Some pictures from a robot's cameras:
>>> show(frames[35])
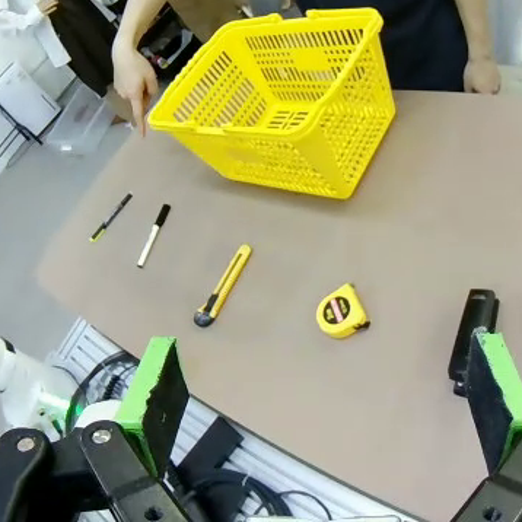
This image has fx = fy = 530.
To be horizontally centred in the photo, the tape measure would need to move left.
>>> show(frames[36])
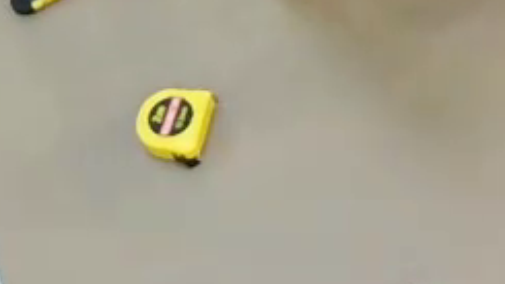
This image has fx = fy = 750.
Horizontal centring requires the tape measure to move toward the right.
